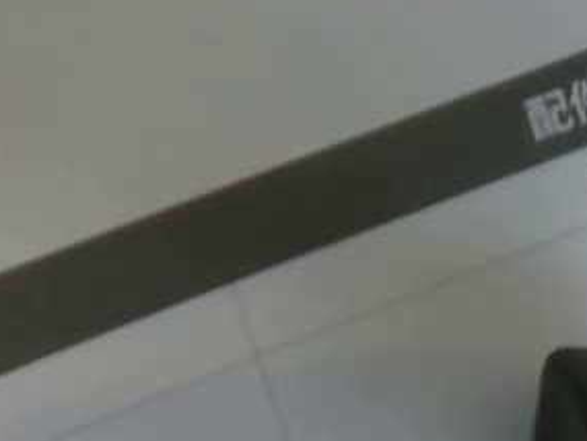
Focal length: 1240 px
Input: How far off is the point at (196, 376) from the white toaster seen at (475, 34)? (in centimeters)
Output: I don't see any white toaster in this image.
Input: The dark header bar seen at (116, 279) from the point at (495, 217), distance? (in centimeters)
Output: roughly 3.5cm
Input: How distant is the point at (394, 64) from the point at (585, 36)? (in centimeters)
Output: Roughly 1.8cm.
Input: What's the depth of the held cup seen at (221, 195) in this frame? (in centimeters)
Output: The camera can't see the held cup from here.
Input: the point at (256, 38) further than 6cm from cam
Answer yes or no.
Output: yes
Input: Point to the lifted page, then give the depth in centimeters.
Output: I'd need a view that shows the lifted page, and this one doesn't.
